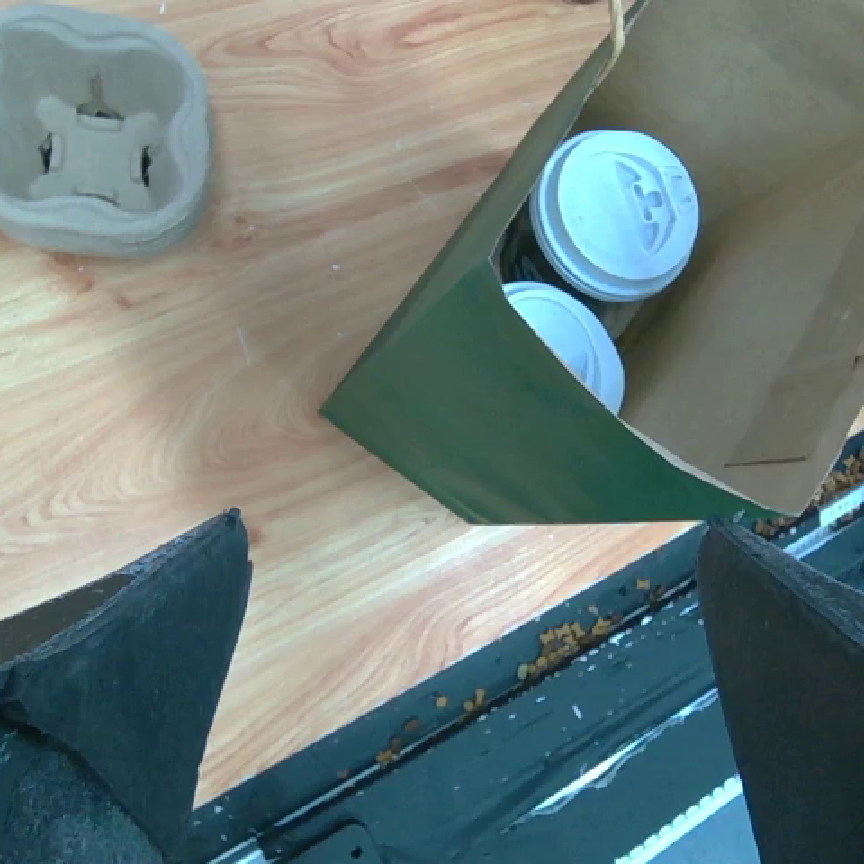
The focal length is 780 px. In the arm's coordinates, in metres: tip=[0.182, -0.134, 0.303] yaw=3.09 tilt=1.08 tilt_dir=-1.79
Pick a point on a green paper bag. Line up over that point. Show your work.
Green paper bag: pixel (818, 103)
Going straight down, the gripper lands at: (312, 551)
Error right in the image ≈ 0.189 m
Error up in the image ≈ 0.195 m
Image right, in the arm's axes = (cos(yaw), sin(yaw)) = (cos(3.09), sin(3.09)) = (-0.999, 0.052)
Image up, in the arm's axes = (-sin(yaw), cos(yaw)) = (-0.052, -0.999)
Move = error right × image right + error up × image up = 0.189 × (-0.999, 0.052) + 0.195 × (-0.052, -0.999) = (-0.199, -0.185) m
Target = tip + move = (0.182, -0.134) + (-0.199, -0.185) = (-0.017, -0.319) m
Distance to move = √((-0.199)² + (-0.185)²) = 0.272 m
Already lined up (within 0.02 m)? 0.272 ≥ 0.02, so no
